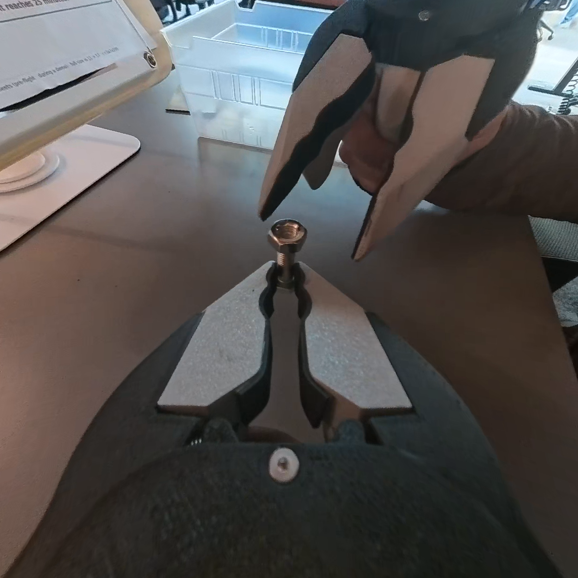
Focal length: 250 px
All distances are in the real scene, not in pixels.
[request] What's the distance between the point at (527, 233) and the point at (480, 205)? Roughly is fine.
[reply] 2 inches
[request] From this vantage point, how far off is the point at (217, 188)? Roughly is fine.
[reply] 11 inches
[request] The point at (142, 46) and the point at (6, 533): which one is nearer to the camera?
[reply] The point at (6, 533)
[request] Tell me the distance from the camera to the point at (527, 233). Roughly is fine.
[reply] 11 inches
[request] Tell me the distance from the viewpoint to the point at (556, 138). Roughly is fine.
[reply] 9 inches
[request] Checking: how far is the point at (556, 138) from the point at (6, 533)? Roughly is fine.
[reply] 18 inches
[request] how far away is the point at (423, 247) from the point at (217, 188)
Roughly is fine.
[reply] 9 inches
